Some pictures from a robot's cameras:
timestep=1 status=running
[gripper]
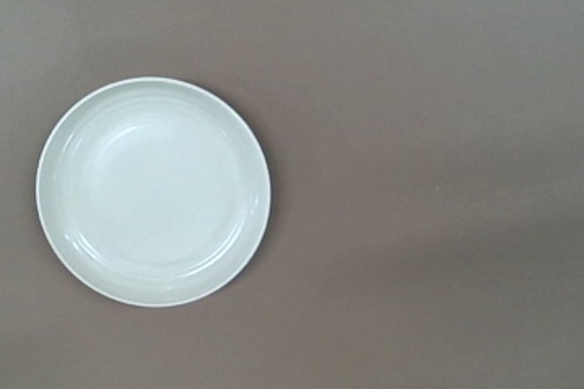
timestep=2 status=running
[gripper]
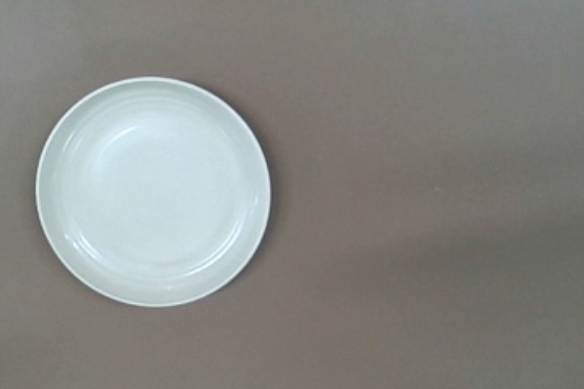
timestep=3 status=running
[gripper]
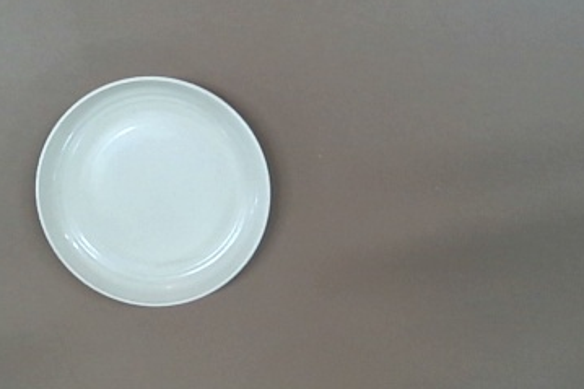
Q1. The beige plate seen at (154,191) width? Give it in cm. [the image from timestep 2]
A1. approx. 20.0 cm

